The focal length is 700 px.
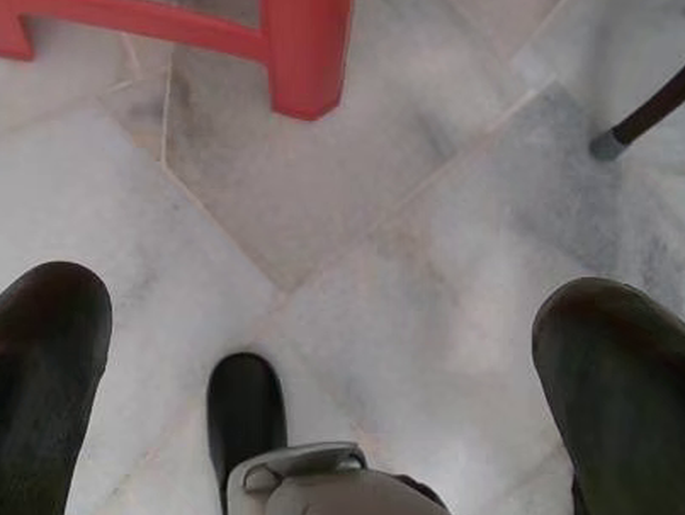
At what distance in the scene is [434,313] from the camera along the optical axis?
655 millimetres

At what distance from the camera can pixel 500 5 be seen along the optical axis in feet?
2.265

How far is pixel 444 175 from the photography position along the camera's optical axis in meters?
0.668

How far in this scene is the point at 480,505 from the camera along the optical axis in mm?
646

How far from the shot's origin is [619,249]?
68.7 cm

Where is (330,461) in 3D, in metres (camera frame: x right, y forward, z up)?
(-0.006, 0.305, -0.091)

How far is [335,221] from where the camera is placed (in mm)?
648

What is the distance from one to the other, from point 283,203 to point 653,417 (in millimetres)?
574

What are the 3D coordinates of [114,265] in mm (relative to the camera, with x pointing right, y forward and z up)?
(-212, 616, -8)

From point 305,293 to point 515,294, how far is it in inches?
7.89

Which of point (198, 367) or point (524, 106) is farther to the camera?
point (524, 106)

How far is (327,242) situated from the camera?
646mm

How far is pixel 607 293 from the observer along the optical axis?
100 mm

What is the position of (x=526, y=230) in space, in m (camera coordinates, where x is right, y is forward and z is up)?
(0.172, 0.675, 0.025)

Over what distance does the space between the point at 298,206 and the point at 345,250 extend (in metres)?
0.061

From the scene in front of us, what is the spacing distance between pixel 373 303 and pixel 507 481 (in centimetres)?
20.9

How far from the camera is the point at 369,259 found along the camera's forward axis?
0.650 m

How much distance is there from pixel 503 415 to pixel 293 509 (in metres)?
0.446

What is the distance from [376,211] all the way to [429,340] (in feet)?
0.429
